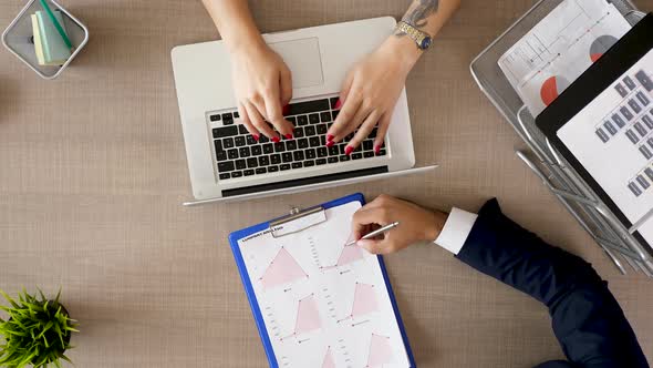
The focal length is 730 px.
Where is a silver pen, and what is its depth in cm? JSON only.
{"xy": [375, 233], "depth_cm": 114.4}
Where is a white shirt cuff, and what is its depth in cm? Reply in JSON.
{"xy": [456, 230], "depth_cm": 116.2}
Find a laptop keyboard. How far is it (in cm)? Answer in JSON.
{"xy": [282, 151], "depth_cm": 114.2}
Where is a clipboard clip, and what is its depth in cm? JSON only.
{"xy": [298, 221], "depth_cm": 117.4}
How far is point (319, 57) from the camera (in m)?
1.14
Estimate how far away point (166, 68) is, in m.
1.16
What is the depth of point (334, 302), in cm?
118.0
